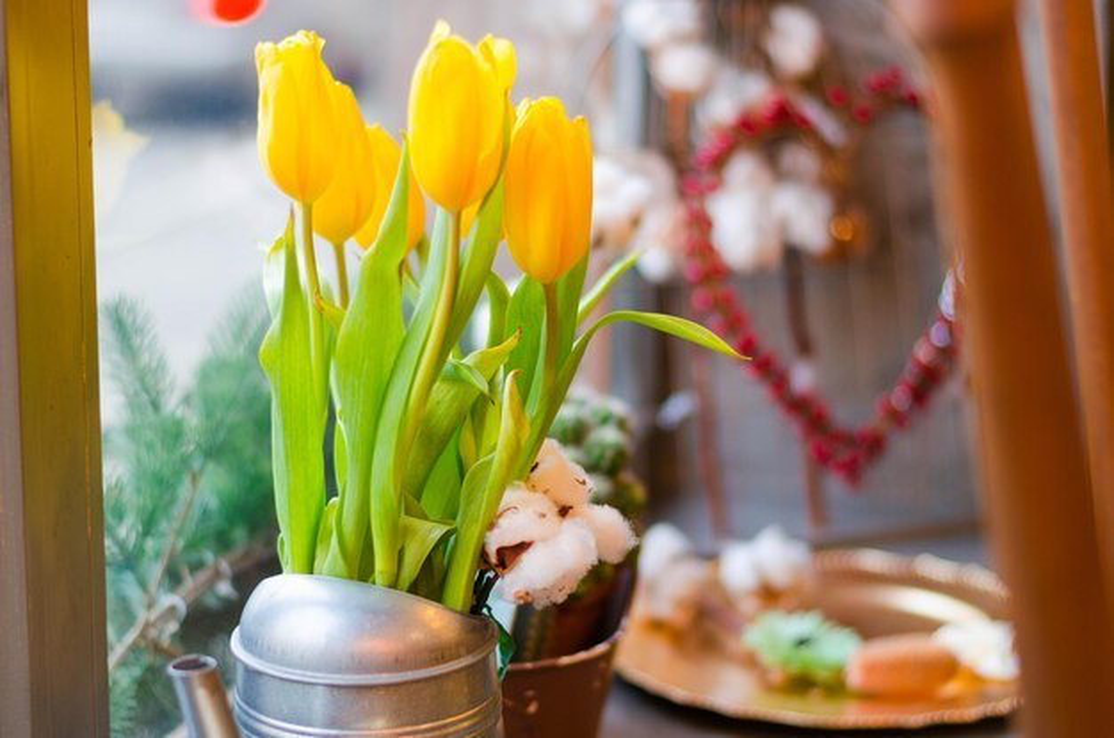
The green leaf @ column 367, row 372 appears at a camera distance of 26.2 inches.
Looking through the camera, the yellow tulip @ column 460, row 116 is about 24.7 inches away.
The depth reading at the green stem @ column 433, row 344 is 25.4 inches.
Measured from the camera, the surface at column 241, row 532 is 35.2 inches away.
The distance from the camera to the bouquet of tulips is 26.0 inches.
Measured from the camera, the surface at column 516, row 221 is 25.9 inches away.
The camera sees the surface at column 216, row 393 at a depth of 34.0 inches.
